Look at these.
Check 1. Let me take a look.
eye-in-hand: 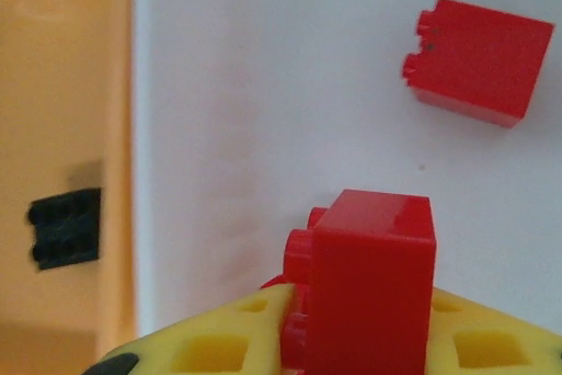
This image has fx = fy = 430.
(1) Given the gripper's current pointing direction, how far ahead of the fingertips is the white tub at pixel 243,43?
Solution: 11.8 centimeters
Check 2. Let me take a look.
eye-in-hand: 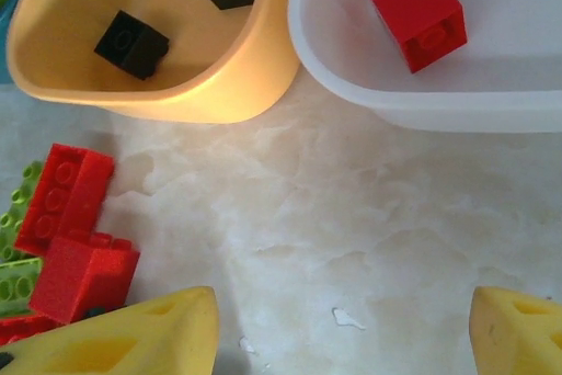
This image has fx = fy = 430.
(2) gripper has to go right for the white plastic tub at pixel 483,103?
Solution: Yes
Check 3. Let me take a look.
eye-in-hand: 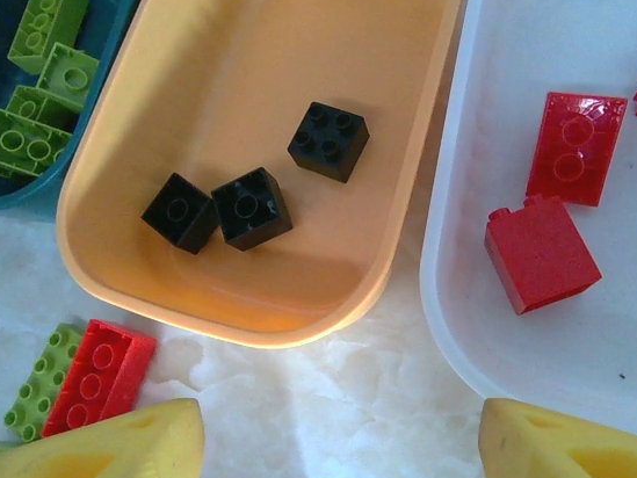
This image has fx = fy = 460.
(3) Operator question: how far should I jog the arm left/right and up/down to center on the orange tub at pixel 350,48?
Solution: Right: 0.8 centimeters, up: 6.3 centimeters
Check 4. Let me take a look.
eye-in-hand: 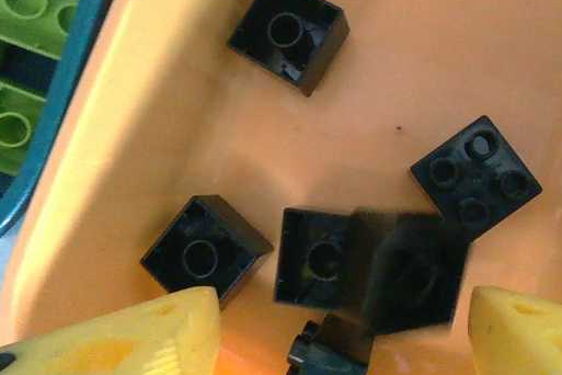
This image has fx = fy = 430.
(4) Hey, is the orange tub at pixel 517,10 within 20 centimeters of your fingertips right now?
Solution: Yes
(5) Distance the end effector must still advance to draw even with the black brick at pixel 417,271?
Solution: 2.4 centimeters
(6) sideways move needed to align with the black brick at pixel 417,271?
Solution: Right: 2.1 centimeters
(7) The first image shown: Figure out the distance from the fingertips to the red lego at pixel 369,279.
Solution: 3.4 centimeters
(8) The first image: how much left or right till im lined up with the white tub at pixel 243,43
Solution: Left: 4.3 centimeters
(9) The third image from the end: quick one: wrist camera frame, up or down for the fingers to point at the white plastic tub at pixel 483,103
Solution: Up
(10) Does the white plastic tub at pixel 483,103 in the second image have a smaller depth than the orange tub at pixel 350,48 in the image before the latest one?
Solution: Yes
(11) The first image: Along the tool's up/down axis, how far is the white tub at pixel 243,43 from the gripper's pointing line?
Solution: Up: 3.1 centimeters
